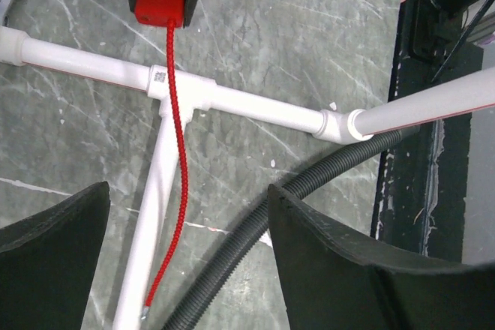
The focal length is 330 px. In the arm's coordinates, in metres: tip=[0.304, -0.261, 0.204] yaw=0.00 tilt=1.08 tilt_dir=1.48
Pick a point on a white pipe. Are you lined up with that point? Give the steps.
White pipe: pixel (487, 89)
Spot straight below the gripper: (166, 201)
Offset right in the picture ~ 0.193 m
Offset up in the picture ~ 0.069 m
Picture right, in the arm's axes = (cos(yaw), sin(yaw)) = (cos(0.00), sin(0.00)) = (1.000, 0.000)
Picture up, in the arm's axes = (-sin(yaw), cos(yaw)) = (0.000, 1.000)
Move = offset right * picture right + offset up * picture up = 0.193 * (1.000, 0.000) + 0.069 * (0.000, 1.000) = (0.193, 0.069) m
Target = tip + move = (0.304, -0.261) + (0.193, 0.069) = (0.497, -0.192) m
Length of the move = sqrt(0.193**2 + 0.069**2) = 0.205 m
Lined up (within 0.02 m)? 0.205 >= 0.02, so no
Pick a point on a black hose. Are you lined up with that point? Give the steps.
Black hose: pixel (350, 155)
Spot straight below the gripper: (166, 201)
Offset right in the picture ~ 0.201 m
Offset up in the picture ~ 0.053 m
Picture right, in the arm's axes = (cos(yaw), sin(yaw)) = (cos(0.00), sin(0.00)) = (1.000, 0.000)
Picture up, in the arm's axes = (-sin(yaw), cos(yaw)) = (0.000, 1.000)
Move = offset right * picture right + offset up * picture up = 0.201 * (1.000, 0.000) + 0.053 * (0.000, 1.000) = (0.201, 0.053) m
Target = tip + move = (0.304, -0.261) + (0.201, 0.053) = (0.505, -0.208) m
Length of the move = sqrt(0.201**2 + 0.053**2) = 0.208 m
Lined up (within 0.02 m)? 0.208 >= 0.02, so no
